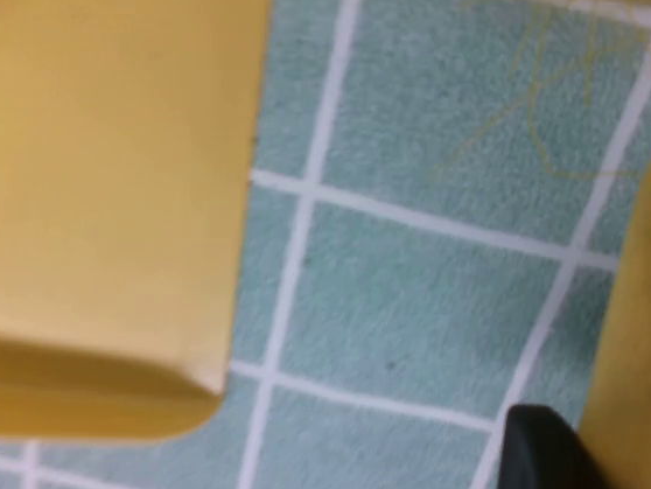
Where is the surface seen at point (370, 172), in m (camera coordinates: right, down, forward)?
(0.008, -0.012, 0.122)

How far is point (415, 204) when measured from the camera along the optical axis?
0.403 feet

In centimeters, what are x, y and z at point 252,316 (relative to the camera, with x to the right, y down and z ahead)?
(-1.4, 1.4, 13.5)

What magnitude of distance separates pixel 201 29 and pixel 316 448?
8.4cm

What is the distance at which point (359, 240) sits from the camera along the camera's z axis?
12.7 centimetres

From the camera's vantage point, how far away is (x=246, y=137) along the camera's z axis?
0.401ft

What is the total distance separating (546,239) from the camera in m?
0.123

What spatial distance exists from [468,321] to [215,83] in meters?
0.062

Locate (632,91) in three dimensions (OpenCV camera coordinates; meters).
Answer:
(0.048, -0.024, 0.112)

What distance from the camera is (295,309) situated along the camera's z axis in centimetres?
13.4

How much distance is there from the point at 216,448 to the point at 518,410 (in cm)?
6.6

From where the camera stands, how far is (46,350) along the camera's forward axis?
14.4 centimetres

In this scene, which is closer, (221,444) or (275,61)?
(275,61)

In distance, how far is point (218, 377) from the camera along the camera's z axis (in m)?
0.141

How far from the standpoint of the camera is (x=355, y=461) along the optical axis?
146 millimetres

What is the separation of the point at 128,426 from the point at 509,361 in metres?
0.078

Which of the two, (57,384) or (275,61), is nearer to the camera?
(275,61)

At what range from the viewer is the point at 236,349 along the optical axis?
139 mm

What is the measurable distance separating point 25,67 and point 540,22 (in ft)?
0.277

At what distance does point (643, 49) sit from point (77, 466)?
5.39 inches

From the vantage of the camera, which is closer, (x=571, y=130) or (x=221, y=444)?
(x=571, y=130)
